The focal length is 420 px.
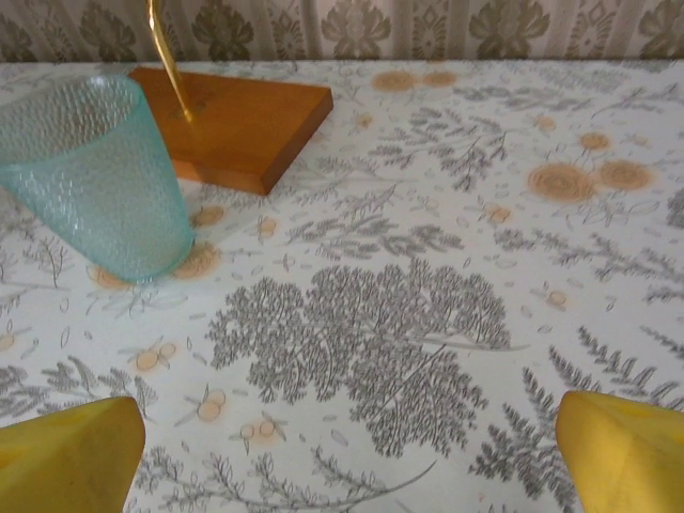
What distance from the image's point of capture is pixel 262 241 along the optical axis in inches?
10.44

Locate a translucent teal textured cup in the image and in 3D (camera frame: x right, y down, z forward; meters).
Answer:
[91,176], at (-0.112, -0.035, 0.182)

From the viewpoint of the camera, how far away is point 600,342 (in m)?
0.200

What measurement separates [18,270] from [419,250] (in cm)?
25.8

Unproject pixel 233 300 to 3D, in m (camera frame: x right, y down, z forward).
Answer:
(-0.063, 0.025, 0.237)

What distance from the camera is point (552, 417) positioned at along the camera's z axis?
180mm

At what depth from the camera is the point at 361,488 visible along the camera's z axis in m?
0.169

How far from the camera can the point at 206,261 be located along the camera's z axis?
10.16 inches

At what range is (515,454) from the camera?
0.565ft

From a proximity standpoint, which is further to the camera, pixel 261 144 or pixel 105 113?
pixel 261 144

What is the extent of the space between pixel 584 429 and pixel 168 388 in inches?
7.31

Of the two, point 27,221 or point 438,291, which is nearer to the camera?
point 438,291

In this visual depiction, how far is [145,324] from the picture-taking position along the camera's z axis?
0.761 feet

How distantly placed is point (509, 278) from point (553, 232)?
0.151ft

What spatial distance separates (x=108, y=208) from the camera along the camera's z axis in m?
0.198

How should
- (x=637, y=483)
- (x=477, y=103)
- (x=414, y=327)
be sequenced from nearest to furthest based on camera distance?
(x=637, y=483)
(x=414, y=327)
(x=477, y=103)

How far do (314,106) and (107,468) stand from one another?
0.297m

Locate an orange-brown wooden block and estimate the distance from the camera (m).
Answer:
[241,122], 0.326 m

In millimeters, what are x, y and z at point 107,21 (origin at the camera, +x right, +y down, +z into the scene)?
(-260, -256, 451)
